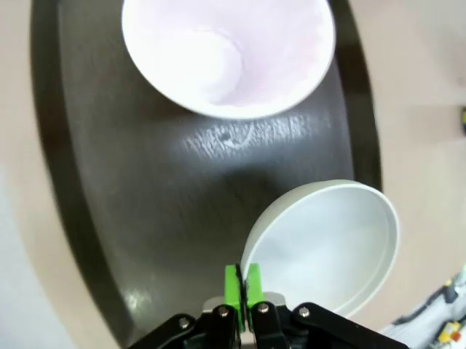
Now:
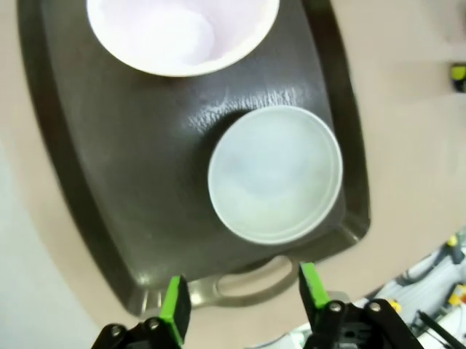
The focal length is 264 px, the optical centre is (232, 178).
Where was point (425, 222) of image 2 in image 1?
[427, 265]
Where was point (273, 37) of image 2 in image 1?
hidden
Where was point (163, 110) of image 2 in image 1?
[180, 141]
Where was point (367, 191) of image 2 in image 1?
hidden
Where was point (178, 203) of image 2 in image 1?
[187, 241]
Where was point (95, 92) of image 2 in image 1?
[106, 112]
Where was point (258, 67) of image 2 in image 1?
hidden
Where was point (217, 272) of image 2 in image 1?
hidden
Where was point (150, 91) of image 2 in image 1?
[167, 119]
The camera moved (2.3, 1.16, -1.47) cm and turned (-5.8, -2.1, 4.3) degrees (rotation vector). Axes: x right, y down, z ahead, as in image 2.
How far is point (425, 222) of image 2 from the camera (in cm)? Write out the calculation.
Match in image 1: (427, 265)
Lens distortion: too large to triangulate
Estimated depth ≈ 33.0 cm
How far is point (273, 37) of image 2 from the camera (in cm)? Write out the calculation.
Match in image 1: hidden, so can't triangulate
Estimated depth ≈ 22.3 cm
